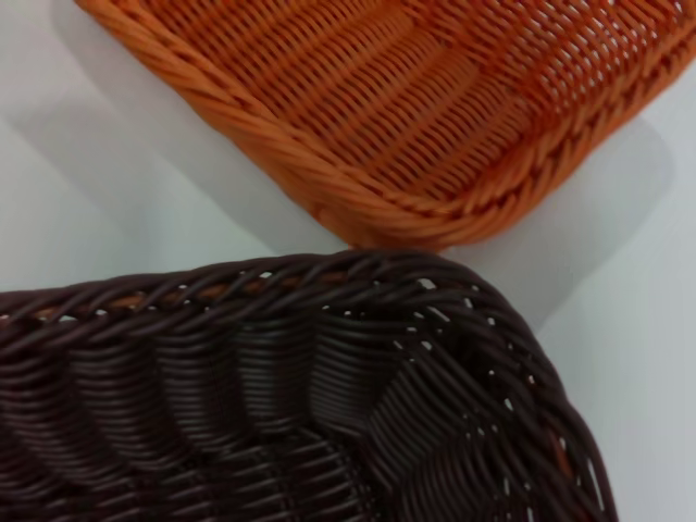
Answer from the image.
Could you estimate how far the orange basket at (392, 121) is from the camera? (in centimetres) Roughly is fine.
32 centimeters
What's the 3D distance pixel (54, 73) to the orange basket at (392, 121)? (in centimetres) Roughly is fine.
16 centimeters
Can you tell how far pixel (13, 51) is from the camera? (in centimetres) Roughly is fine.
32 centimeters
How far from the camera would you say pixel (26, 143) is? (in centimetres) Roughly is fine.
30 centimeters
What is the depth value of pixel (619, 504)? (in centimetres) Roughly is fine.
26 centimeters
